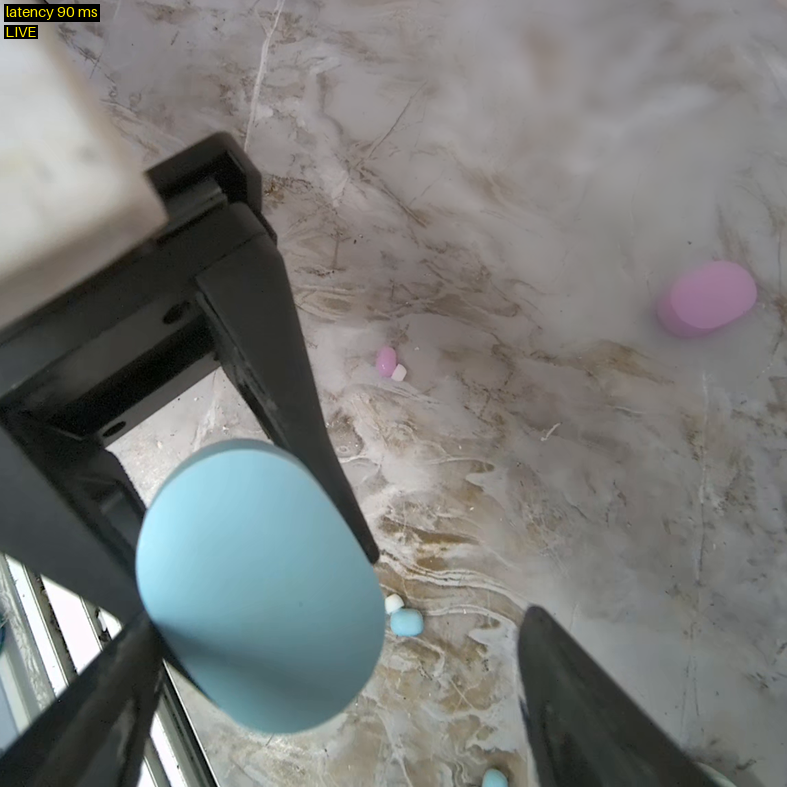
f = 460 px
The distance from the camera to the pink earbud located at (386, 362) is 341 mm.
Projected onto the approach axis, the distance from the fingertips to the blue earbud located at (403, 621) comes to 136 mm.
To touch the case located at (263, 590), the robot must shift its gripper 14 mm to the left, 11 mm up and 1 mm forward.
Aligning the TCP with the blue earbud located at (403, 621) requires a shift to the right.
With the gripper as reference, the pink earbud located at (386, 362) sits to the right.
